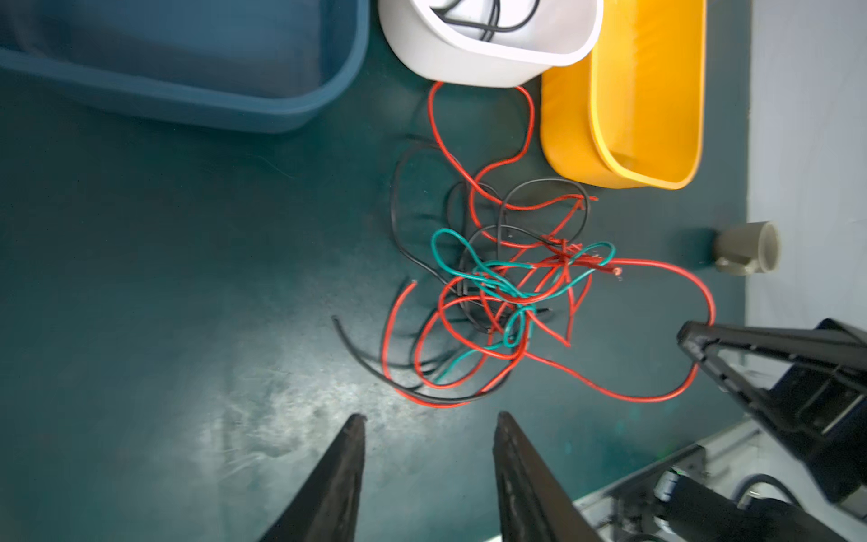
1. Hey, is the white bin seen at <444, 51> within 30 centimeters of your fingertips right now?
Yes
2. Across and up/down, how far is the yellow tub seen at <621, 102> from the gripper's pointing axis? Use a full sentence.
The sideways and vertical offset from the gripper's axis to the yellow tub seen at <621, 102> is 22.4 centimeters right and 8.4 centimeters up.
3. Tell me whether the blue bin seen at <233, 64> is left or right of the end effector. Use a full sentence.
With the gripper as reference, the blue bin seen at <233, 64> sits to the left.
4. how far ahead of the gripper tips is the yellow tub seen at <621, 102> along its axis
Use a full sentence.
Only counting the approach direction, the yellow tub seen at <621, 102> is forward of the fingertip plane by 31.6 centimeters.
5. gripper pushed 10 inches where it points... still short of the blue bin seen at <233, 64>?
No
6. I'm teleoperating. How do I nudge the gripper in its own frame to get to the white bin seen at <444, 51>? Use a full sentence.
The hand-frame displacement from the fingertips to the white bin seen at <444, 51> is 1.4 centimeters right, 11.2 centimeters up and 16.3 centimeters forward.
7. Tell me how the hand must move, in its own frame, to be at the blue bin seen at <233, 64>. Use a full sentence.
Measured from the fingertips in the end effector's frame, the blue bin seen at <233, 64> lies 11.1 centimeters left, 10.4 centimeters up and 14.7 centimeters forward.
